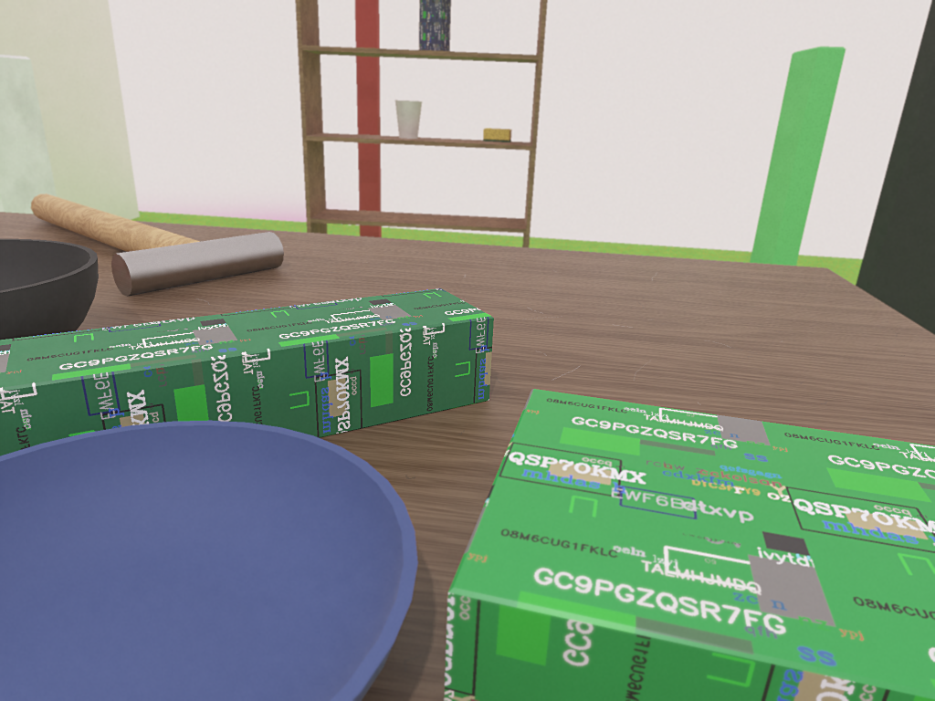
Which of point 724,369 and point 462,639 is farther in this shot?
point 724,369

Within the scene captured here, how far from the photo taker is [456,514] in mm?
207

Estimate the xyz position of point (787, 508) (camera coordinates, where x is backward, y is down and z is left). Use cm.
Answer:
(-16.0, 3.9, -7.9)

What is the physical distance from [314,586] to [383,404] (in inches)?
4.00

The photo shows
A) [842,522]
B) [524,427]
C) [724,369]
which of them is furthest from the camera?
[724,369]

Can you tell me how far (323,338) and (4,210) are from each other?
1197 millimetres

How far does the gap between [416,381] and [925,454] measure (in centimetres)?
17.2

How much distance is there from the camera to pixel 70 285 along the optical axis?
0.276 meters

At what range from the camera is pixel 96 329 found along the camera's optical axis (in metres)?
0.237

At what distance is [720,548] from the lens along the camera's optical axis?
14.4cm

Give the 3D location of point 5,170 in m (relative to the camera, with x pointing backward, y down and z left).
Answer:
(-1.126, -0.315, 0.808)

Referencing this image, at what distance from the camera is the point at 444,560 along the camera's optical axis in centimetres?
18.6

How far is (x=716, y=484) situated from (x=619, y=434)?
3.2 centimetres

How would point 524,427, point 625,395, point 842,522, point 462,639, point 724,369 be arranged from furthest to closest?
point 724,369 → point 625,395 → point 524,427 → point 842,522 → point 462,639

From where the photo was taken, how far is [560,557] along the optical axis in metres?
0.139

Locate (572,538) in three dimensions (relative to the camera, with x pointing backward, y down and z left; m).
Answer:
(-0.146, 0.042, -0.024)

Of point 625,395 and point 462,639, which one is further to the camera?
point 625,395

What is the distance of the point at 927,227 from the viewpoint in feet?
4.785

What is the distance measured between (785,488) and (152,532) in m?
0.172

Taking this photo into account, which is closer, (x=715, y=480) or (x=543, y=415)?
(x=715, y=480)

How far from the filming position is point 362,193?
263.5 centimetres

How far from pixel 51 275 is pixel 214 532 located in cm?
22.7

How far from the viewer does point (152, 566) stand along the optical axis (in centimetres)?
17.3
